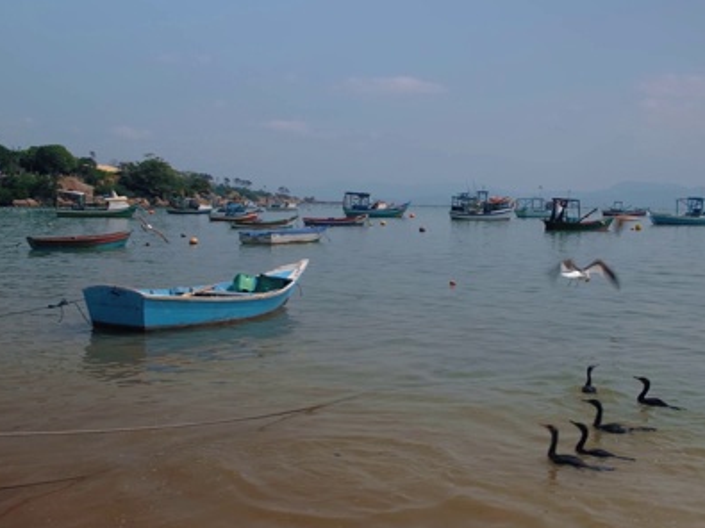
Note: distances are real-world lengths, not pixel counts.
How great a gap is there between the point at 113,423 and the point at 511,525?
603cm

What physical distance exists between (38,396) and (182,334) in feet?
18.0

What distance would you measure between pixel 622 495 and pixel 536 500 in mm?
1035

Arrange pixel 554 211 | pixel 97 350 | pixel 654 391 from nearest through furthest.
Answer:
pixel 654 391
pixel 97 350
pixel 554 211

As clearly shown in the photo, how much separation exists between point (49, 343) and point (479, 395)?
9670mm

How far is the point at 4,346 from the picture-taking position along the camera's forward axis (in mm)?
16264

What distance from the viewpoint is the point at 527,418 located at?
37.2 feet

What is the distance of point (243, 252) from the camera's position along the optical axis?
46.0 meters

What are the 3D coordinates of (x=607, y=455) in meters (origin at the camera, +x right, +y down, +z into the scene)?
(3.25, 2.44, 9.41)

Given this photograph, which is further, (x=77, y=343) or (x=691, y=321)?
(x=691, y=321)

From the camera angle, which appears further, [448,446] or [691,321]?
[691,321]

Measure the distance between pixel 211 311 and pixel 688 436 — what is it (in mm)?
11514

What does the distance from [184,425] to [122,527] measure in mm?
3220

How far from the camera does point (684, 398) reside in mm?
12560

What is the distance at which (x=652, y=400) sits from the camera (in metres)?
11.9

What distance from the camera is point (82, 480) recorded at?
8.67 m

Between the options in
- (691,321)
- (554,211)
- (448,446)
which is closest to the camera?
(448,446)

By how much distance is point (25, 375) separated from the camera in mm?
13821

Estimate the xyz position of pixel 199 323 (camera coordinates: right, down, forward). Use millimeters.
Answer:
(-3677, 1444, 18360)

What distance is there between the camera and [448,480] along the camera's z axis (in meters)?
8.77

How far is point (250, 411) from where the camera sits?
38.0 feet

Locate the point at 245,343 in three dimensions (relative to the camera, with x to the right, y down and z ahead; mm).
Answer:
(-2390, 1787, 17067)

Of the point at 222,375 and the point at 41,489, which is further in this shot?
the point at 222,375
